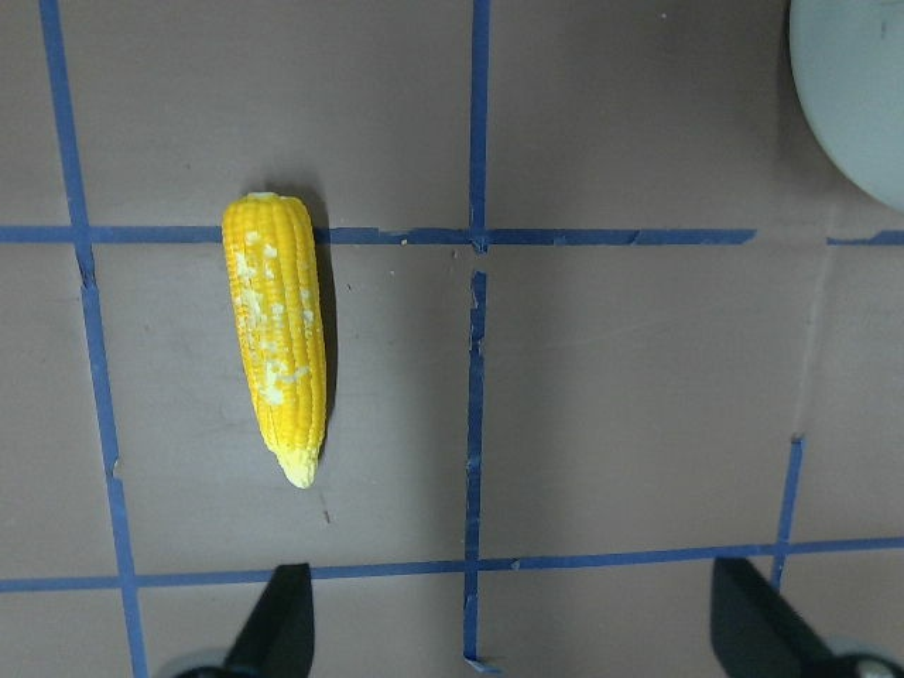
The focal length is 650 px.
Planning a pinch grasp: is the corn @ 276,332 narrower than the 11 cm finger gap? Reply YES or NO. YES.
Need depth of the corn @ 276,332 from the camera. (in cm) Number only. 37.3
